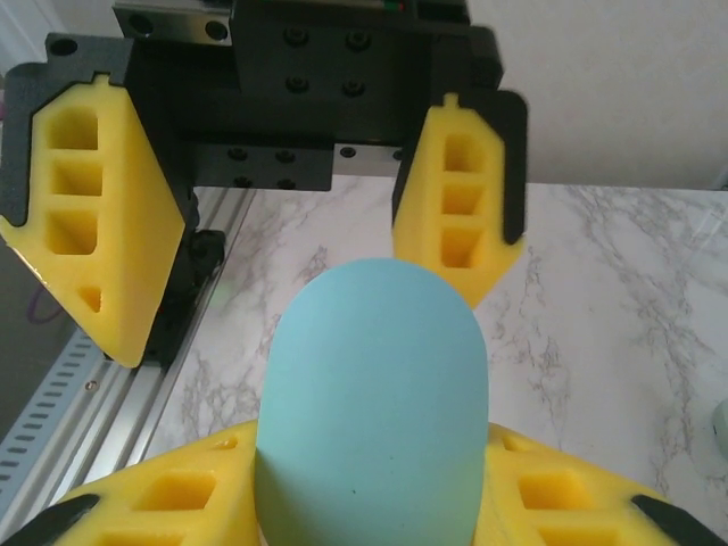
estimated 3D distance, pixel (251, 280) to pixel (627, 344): 0.412 metres.
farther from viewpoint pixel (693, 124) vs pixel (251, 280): Pixel (693, 124).
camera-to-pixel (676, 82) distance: 0.601 metres.
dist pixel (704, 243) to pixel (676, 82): 0.224 metres.
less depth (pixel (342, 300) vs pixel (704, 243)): Pixel (342, 300).
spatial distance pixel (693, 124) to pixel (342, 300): 0.769 metres.
